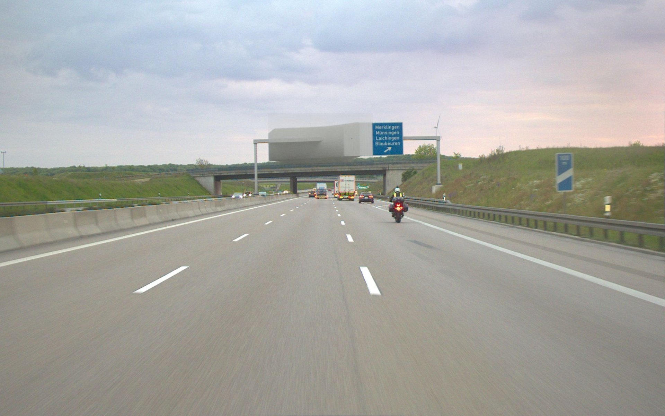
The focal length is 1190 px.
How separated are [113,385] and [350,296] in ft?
26.1

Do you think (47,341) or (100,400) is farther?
(47,341)

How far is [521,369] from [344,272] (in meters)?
11.6

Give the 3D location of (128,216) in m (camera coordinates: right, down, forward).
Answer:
(-7.44, 0.45, 43.73)

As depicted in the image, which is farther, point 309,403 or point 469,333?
point 469,333

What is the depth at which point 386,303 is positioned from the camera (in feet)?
52.0

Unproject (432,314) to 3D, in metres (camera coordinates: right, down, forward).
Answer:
(1.25, 1.34, 14.54)

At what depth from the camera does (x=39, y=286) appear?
1811 centimetres

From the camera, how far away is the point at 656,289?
18311 mm

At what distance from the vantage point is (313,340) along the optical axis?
1188 centimetres

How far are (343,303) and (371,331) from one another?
3.37 meters

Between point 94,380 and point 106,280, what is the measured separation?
1016 centimetres

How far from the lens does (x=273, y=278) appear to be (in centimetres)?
1998

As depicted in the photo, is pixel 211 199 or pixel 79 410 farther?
pixel 211 199

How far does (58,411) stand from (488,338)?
218 inches

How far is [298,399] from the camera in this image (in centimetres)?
871

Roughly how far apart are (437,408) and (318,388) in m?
1.15

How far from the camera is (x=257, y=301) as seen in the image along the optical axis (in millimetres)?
16040

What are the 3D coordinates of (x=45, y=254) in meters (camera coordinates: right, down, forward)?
(-6.25, 1.11, 26.09)

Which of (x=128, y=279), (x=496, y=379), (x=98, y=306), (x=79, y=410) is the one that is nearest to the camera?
(x=79, y=410)

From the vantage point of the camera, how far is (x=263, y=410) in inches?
322

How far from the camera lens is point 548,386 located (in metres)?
9.25

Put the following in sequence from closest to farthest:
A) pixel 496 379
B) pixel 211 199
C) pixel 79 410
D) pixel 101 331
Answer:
pixel 79 410 < pixel 496 379 < pixel 101 331 < pixel 211 199
